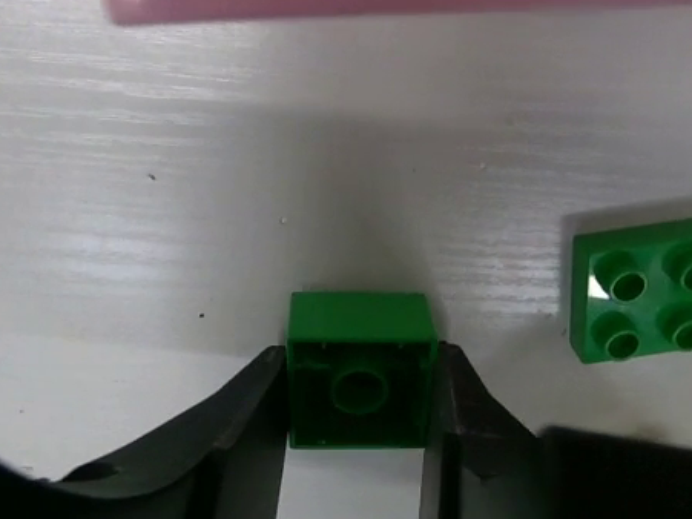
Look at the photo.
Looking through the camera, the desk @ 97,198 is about 13.3 cm away.
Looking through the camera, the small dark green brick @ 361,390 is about 13.4 cm away.
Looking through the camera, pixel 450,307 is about 14.8 cm away.
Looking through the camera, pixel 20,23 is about 11.8 cm away.
